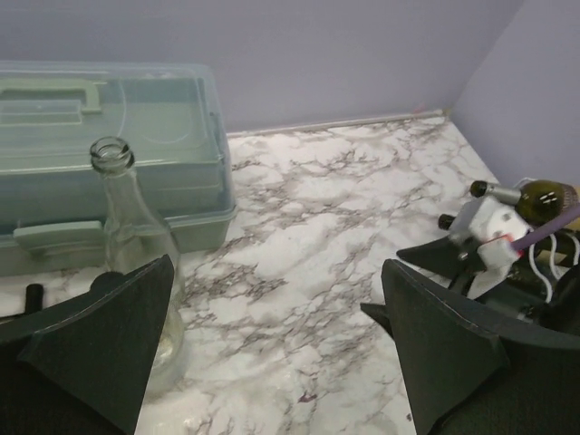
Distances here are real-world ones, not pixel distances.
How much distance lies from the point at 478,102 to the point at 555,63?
18.3 centimetres

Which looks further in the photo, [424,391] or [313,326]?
[313,326]

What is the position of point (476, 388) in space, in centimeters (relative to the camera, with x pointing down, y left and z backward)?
(3.5, -3.9, -7.4)

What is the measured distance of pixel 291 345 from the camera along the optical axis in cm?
51.4

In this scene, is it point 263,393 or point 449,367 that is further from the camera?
point 263,393

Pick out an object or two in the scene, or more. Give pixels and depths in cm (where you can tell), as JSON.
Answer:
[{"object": "toolbox", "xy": [110, 119], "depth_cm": 41.0}, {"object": "clear bottle", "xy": [128, 227]}]

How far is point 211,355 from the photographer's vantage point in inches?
19.15

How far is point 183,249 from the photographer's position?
549 mm

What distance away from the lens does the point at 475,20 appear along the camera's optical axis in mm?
714

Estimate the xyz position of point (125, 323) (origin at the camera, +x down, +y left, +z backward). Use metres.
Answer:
(0.030, 0.051, -0.106)

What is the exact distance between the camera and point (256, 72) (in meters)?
0.63

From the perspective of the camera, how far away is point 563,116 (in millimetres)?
694

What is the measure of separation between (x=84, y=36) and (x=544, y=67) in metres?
0.83

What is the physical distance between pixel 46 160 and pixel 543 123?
2.854 feet

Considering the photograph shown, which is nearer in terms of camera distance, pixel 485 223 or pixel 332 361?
pixel 485 223

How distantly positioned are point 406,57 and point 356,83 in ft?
0.38

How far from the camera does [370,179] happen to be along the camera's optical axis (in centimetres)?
72.7

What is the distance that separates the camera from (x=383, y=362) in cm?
52.6
